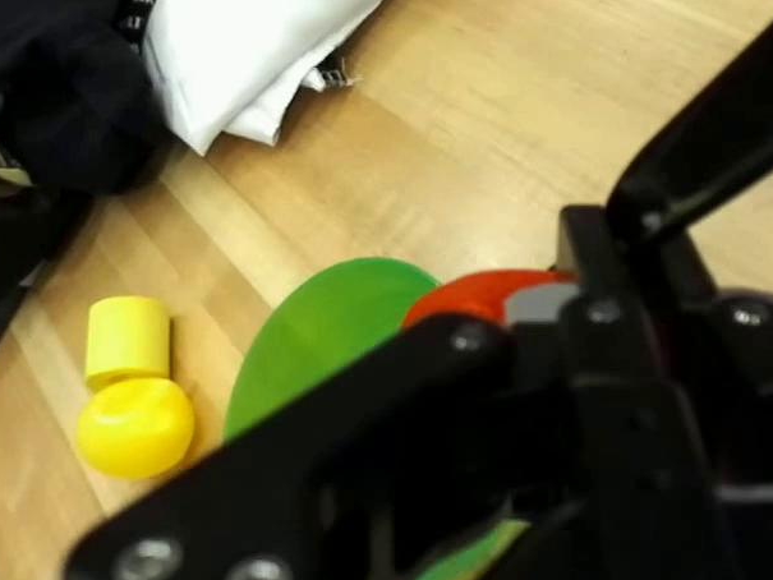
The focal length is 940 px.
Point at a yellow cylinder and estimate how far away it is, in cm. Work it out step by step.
Location: (129, 323)
Edge pixels: (87, 344), (169, 344)
Apparent span = 169 - 87 = 82 px
Real span ~ 3.7 cm
Depth = focal length * real span / apparent span = 940 * 3.7 / 82 = 42.4 cm
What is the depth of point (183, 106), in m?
0.47
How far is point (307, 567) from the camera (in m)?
0.08
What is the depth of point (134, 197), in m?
0.53
